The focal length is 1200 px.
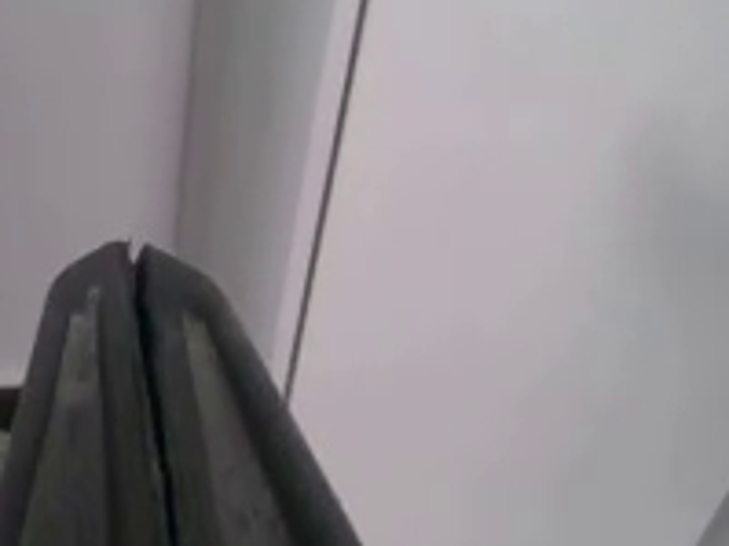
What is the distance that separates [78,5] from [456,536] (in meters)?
0.29

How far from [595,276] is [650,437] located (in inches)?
3.73

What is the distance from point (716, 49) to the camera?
393 millimetres

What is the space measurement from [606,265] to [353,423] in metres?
0.10

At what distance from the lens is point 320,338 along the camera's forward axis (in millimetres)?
434

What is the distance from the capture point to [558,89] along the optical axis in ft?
1.28

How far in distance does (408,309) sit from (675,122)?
0.10 metres

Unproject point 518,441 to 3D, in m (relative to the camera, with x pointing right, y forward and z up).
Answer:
(0.056, 0.492, -0.066)

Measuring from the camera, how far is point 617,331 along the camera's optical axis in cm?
46.5

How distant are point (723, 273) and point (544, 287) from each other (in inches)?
2.45

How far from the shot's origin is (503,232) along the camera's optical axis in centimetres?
42.1

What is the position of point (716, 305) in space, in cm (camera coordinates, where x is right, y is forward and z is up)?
(11.9, 46.8, -1.3)

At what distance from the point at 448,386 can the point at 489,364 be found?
0.054ft

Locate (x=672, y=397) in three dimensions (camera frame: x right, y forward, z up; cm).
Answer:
(11.1, 49.4, -4.8)

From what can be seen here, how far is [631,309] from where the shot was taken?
45.9cm

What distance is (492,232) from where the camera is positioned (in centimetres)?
42.0

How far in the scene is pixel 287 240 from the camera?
0.41m

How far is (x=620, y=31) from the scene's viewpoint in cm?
38.1
